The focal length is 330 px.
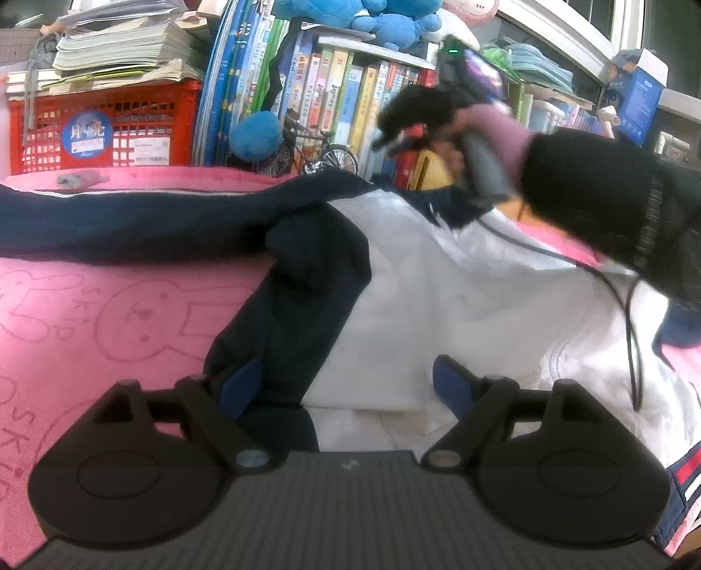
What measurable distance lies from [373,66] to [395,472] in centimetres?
55.0

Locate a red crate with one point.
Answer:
(110, 127)

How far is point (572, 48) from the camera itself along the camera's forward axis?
55.4 centimetres

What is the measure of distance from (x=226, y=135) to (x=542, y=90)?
61.7cm

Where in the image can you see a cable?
[631, 333]

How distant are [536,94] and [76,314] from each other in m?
0.783

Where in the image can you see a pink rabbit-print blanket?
[110, 316]

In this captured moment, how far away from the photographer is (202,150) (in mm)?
417

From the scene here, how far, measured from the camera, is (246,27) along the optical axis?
336 millimetres

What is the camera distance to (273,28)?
1.170 feet

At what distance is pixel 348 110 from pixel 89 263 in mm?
441

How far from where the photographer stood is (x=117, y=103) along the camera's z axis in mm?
326

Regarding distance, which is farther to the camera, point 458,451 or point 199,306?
point 199,306

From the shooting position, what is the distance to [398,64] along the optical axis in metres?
0.444

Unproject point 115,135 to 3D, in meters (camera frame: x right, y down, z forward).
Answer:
(-0.342, -0.218, 0.352)

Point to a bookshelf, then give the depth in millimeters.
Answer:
(342,101), 468 millimeters

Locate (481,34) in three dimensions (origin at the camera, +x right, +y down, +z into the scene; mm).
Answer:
(281, -537, 511)

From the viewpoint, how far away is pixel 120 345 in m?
0.144

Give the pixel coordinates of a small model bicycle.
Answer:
[316,154]

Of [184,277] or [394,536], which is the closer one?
[394,536]

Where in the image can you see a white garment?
[460, 307]

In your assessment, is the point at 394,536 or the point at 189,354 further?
the point at 189,354

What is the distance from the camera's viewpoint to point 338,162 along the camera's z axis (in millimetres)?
493
